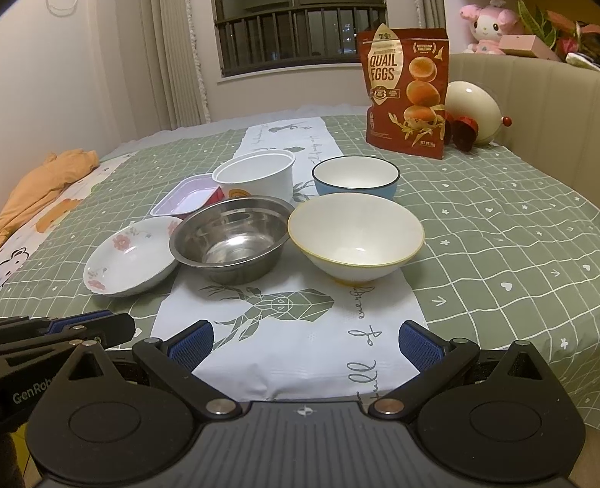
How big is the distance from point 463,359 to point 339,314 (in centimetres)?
22.4

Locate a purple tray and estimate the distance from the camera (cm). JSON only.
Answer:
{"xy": [187, 196], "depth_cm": 59.0}

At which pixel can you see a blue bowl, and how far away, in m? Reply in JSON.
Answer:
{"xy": [355, 177], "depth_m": 0.493}

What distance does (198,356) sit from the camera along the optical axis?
10.8 centimetres

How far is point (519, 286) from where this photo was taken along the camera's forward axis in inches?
10.75

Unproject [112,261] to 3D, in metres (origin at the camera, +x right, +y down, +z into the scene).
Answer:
(-0.318, 0.027, 0.408)

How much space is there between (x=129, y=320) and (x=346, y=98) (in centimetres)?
238.7

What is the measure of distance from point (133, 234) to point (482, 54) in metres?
1.226

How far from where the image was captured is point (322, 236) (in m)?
0.361

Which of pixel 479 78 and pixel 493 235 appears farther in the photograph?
pixel 479 78

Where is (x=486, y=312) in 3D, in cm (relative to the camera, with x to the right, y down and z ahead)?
(20.3, 7.3, 25.6)

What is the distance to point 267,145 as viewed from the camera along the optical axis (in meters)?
0.847

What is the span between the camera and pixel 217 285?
0.345 metres

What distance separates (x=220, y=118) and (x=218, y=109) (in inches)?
3.45

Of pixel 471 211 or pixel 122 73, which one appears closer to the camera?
pixel 471 211

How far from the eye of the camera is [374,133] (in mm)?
749

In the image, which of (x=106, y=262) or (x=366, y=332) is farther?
(x=106, y=262)

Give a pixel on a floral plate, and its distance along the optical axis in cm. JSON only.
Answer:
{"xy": [129, 257], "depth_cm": 42.2}

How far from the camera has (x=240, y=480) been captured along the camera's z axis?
0.034m

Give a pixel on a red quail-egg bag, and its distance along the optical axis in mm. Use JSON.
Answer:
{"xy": [407, 92], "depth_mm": 631}

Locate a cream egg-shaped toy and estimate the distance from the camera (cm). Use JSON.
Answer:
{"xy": [473, 111], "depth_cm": 63.9}

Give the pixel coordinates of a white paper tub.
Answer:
(256,175)

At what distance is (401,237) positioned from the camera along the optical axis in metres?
0.326
